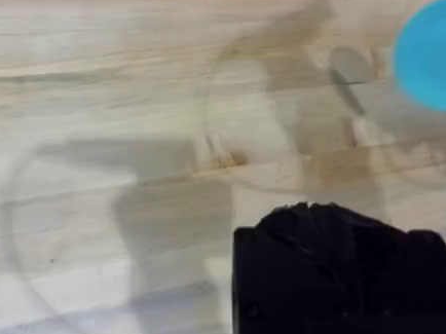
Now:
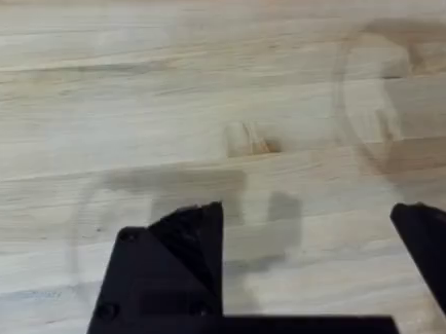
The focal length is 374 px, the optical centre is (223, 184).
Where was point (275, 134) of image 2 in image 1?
[241, 146]
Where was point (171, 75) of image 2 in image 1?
[125, 84]
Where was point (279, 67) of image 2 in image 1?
[242, 73]
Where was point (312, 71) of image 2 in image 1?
[277, 77]
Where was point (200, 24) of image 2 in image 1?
[155, 26]
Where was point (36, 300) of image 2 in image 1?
out of view
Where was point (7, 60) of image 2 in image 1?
out of view
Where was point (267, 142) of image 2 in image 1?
[233, 154]
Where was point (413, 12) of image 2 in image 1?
[375, 14]
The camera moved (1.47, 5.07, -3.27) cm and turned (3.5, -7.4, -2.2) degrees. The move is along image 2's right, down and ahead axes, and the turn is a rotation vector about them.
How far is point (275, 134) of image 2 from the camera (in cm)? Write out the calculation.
Same point in image 1: (241, 146)
Lens distortion: small
Corrected for the turn = (241, 146) rotated by (-3.5, 7.4, 2.2) degrees = (291, 170)
Parallax in y = 170 - 134 = 36 px
Pixels from centre = 170 - 184 = -14 px
Depth = (focal length * move down - pixels from centre * move ahead) / parallax = (374 * 5.07 - (-14) * (-3.27)) / 36 = (1896.18 - 45.78) / 36 = 1850.4 / 36 = 51.4 cm
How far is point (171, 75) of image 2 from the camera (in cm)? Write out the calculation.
Same point in image 1: (125, 84)
Lens distortion: small
Corrected for the turn = (125, 84) rotated by (-3.5, 7.4, 2.2) degrees = (180, 108)
Parallax in y = 108 - 75 = 33 px
Pixels from centre = 108 - 184 = -76 px
Depth = (focal length * move down - pixels from centre * move ahead) / parallax = (374 * 5.07 - (-76) * (-3.27)) / 33 = (1896.18 - 248.52) / 33 = 1647.66 / 33 = 49.9 cm
